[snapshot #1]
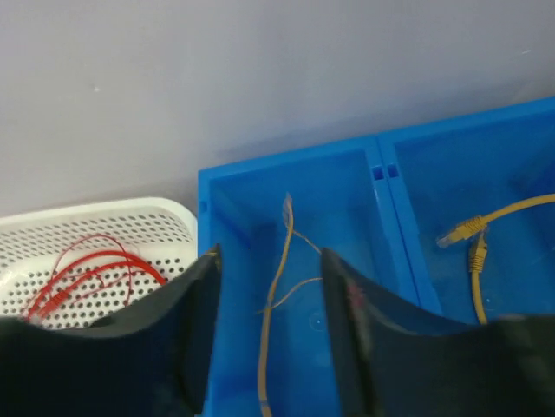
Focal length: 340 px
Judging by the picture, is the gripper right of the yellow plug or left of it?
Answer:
left
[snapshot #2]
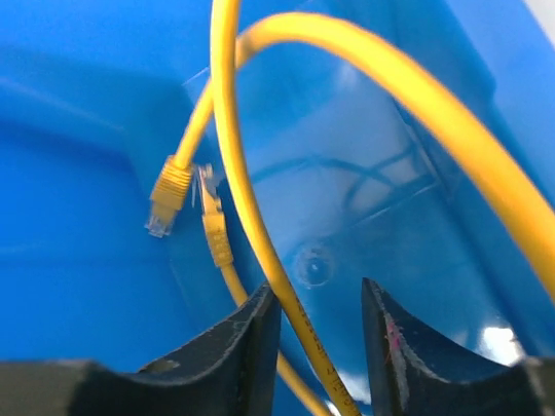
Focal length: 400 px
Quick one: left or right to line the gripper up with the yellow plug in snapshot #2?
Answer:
left
